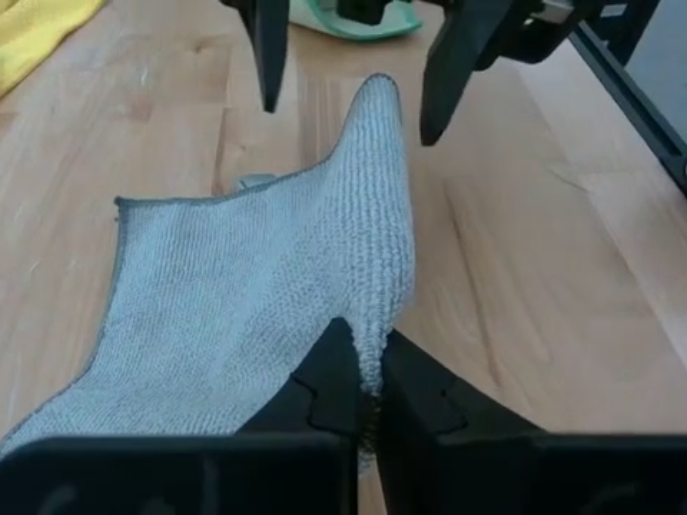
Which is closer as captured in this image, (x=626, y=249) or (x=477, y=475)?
(x=477, y=475)

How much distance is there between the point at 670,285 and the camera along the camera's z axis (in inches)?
7.87

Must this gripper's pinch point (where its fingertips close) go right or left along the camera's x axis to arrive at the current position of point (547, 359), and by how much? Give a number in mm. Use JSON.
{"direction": "right", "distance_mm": 74}

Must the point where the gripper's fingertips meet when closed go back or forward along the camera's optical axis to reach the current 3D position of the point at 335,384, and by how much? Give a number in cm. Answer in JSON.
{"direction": "back", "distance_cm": 3.8}

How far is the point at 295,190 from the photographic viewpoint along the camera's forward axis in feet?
0.746

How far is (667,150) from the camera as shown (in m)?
0.248

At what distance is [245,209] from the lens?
0.225m

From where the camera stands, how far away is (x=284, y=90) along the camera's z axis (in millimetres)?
299

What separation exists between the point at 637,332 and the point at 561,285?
1.27 inches

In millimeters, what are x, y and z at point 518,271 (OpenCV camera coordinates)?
(76, 6, 206)

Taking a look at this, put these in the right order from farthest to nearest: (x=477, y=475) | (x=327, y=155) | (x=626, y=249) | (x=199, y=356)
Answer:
(x=327, y=155), (x=626, y=249), (x=199, y=356), (x=477, y=475)

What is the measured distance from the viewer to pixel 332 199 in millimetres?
131

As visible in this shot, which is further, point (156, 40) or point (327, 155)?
point (156, 40)

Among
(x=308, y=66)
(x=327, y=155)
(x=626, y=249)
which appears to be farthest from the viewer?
(x=308, y=66)

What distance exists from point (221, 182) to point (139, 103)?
10.3cm

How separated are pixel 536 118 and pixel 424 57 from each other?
91 mm

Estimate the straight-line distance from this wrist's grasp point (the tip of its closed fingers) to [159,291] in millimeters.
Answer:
123

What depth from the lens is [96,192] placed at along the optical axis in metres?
0.246

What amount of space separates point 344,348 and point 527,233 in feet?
0.523

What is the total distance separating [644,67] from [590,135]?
175.3 centimetres

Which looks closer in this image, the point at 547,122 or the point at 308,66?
the point at 547,122

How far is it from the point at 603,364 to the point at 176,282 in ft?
0.577

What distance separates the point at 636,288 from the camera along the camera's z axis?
200mm

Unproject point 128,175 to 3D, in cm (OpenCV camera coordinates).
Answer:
(-12.1, -4.6, 25.4)

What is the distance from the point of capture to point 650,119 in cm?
26.7

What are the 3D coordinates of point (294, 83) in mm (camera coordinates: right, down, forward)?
(-33, -114, 304)

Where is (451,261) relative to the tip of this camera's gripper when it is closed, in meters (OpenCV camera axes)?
(0.044, -0.019, 0.101)
